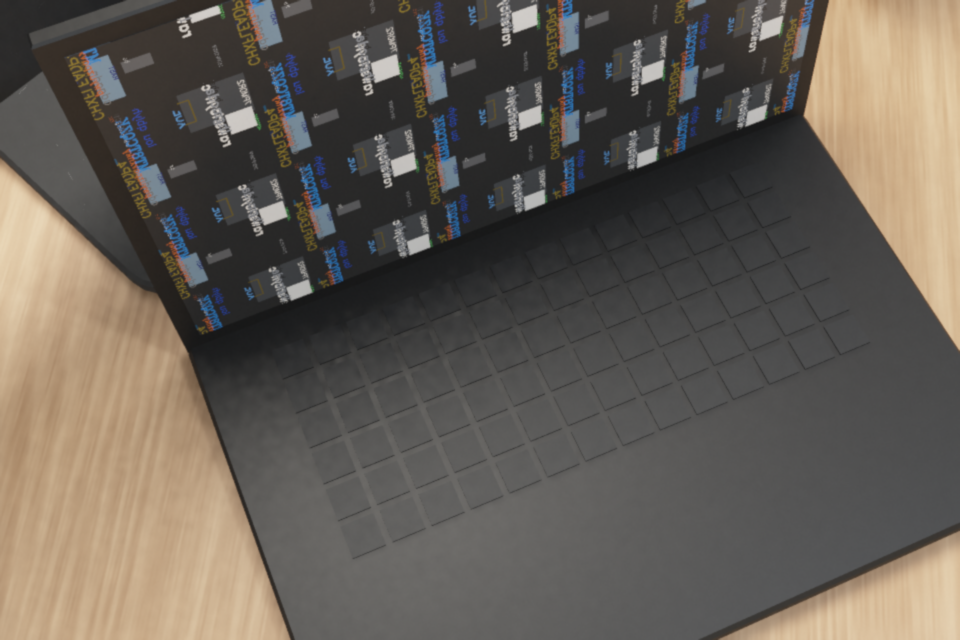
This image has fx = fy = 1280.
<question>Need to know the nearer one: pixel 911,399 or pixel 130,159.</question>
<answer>pixel 130,159</answer>
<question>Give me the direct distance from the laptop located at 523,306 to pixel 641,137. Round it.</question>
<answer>about 4 inches</answer>
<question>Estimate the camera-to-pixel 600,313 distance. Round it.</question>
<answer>about 24 inches</answer>
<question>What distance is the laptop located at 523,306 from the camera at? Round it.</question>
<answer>about 25 inches</answer>
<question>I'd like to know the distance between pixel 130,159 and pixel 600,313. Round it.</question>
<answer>about 9 inches</answer>
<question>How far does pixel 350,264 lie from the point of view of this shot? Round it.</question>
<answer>about 24 inches</answer>
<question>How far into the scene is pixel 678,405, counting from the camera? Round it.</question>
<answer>about 24 inches</answer>
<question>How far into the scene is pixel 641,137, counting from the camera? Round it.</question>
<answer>about 25 inches</answer>
